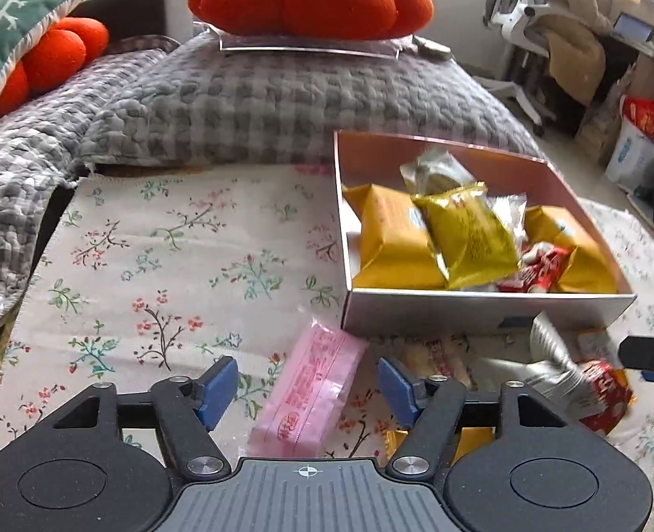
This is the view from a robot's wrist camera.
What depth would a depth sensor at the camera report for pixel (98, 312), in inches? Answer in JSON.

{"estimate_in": 8.2}

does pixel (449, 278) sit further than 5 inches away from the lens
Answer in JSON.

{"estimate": true}

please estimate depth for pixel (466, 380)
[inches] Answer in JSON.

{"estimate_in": 7.5}

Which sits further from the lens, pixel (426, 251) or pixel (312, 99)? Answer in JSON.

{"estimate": "pixel (312, 99)"}

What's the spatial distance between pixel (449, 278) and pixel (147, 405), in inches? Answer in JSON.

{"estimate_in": 7.3}

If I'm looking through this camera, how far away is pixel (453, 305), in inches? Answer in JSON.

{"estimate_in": 7.9}

